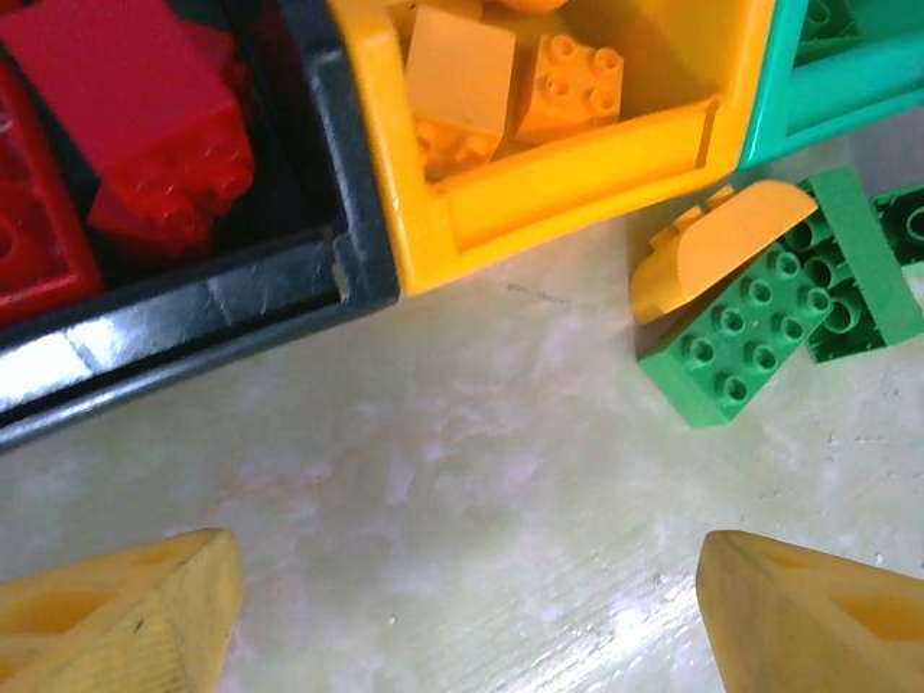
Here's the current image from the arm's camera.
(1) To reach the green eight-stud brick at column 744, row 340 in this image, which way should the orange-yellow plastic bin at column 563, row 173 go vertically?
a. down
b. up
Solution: a
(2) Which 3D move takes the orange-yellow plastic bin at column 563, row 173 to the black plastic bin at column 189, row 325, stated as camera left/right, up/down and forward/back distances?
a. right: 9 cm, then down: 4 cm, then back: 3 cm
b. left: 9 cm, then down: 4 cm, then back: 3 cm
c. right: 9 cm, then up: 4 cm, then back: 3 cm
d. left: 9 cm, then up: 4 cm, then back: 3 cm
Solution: b
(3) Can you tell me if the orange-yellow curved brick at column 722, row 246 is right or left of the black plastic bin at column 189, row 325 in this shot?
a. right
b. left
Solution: a
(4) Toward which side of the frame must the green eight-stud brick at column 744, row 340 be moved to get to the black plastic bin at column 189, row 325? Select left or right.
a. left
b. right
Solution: a
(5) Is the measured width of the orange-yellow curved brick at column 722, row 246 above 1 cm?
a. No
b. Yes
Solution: b
